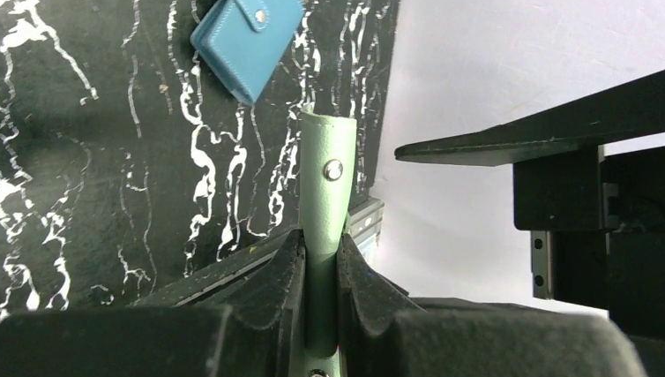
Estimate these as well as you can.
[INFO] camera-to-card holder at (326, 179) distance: 113 millimeters
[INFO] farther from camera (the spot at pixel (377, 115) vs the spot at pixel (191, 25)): the spot at pixel (377, 115)
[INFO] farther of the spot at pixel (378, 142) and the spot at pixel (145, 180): the spot at pixel (378, 142)
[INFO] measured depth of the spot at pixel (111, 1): 227 millimeters
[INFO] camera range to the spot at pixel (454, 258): 655 millimeters
